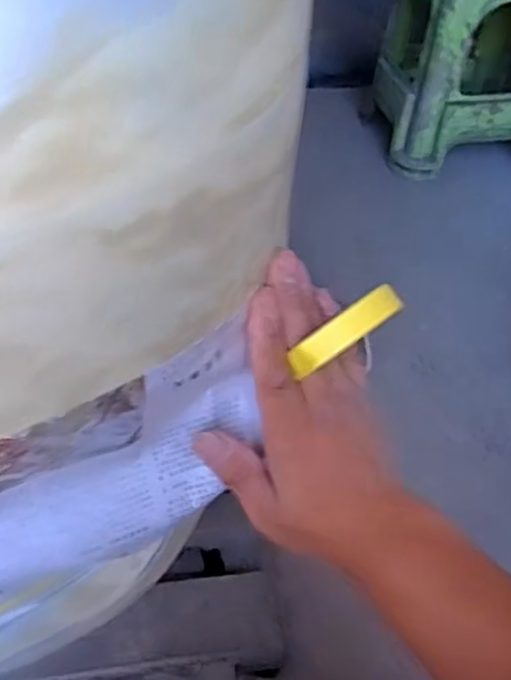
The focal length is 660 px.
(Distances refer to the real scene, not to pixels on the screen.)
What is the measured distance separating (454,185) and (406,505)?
5.080ft

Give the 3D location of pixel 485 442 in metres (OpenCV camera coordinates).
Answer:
(0.369, 0.167, 1.085)

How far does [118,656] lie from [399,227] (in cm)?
121.8

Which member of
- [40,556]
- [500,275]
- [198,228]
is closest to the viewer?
[198,228]

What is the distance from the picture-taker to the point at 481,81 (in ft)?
6.470

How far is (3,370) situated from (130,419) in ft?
0.262

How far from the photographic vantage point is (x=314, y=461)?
1.094ft

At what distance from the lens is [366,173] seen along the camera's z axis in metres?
1.698

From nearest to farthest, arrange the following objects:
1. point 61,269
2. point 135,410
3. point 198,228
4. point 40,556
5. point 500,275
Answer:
point 61,269 < point 198,228 < point 135,410 < point 40,556 < point 500,275

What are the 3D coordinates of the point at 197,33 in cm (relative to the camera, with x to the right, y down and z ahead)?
(-2.0, -10.2, 22.6)

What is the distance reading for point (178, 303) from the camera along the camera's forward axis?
0.870 feet

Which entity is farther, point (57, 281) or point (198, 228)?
point (198, 228)

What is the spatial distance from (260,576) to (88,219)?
0.675 meters

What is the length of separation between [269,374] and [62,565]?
15.5 centimetres

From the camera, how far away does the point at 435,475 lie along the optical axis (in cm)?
113.5

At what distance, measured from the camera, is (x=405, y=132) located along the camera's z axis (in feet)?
5.524

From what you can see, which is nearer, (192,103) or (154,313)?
(192,103)

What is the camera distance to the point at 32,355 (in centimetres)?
23.4

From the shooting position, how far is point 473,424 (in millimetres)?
1106

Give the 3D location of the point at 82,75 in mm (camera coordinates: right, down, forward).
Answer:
(-54, -81, 205)

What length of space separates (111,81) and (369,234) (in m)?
1.417

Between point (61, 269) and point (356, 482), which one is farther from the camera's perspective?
point (356, 482)

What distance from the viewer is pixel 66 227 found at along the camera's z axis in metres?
0.215
